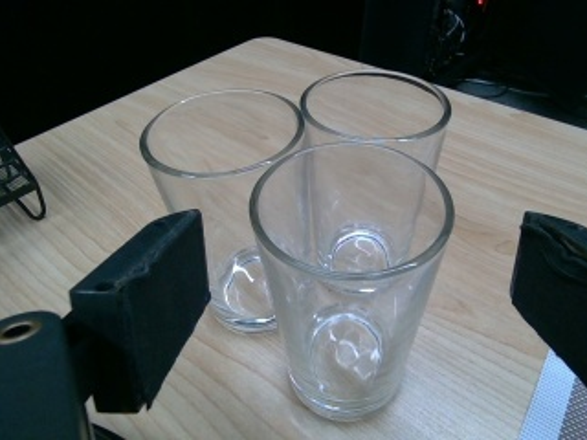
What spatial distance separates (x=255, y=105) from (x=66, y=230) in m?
0.180

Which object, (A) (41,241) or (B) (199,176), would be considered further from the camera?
(A) (41,241)

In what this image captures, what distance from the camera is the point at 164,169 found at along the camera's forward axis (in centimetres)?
14.4

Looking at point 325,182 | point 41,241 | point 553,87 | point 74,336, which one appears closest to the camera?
point 74,336

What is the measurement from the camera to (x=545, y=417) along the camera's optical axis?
0.171 m

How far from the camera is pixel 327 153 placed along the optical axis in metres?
0.150

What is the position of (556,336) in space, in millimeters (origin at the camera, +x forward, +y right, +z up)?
(80, 56, -25)

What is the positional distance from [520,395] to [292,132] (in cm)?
16.1

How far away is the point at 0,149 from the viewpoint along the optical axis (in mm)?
252

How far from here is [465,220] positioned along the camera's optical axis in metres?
0.261

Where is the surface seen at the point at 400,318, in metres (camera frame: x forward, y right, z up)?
(0.122, 0.034, -0.031)

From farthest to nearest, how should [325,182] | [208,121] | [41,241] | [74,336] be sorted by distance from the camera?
[41,241] → [208,121] → [325,182] → [74,336]

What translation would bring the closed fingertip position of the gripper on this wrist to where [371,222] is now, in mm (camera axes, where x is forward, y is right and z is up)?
(61, 16, 5)

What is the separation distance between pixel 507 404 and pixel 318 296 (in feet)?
0.423

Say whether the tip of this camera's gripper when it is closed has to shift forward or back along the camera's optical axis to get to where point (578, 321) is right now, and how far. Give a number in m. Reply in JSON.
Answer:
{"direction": "back", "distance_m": 0.038}

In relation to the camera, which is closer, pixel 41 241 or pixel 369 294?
pixel 369 294

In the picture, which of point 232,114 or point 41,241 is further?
point 41,241

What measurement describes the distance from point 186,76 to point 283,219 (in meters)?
0.347

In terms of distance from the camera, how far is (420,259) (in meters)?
0.104

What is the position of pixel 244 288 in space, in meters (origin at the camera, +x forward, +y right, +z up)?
(0.184, -0.022, -0.031)

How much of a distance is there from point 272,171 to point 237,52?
0.394m

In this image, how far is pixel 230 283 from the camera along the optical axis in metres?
0.183

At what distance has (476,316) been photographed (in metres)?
0.210

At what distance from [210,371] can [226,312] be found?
3.0 cm

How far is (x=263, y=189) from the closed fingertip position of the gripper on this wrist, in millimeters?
38

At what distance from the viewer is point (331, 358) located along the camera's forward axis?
0.140 m

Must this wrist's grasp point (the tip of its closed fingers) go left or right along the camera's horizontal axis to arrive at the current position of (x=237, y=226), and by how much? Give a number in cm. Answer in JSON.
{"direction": "left", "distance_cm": 3.9}
